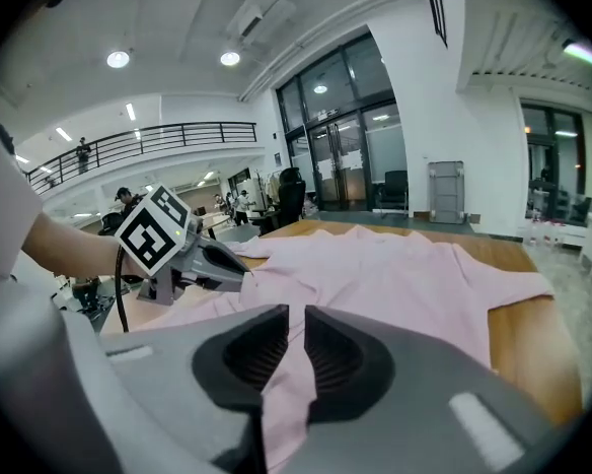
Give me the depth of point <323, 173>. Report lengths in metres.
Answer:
Close to 4.25 metres.
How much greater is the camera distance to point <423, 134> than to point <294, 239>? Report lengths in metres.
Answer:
1.40 metres more distance.
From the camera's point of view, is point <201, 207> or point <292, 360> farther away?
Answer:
Point <201, 207> is more distant.
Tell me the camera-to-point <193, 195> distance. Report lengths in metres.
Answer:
Approximately 5.88 metres.
